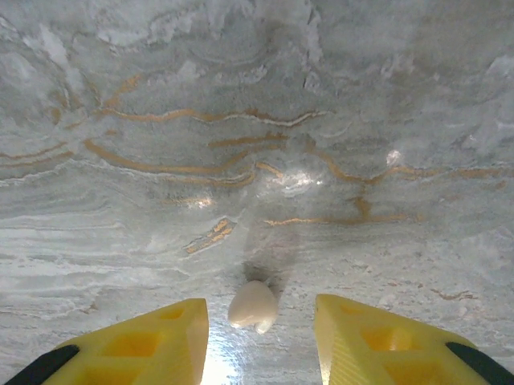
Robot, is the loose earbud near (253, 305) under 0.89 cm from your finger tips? Nope
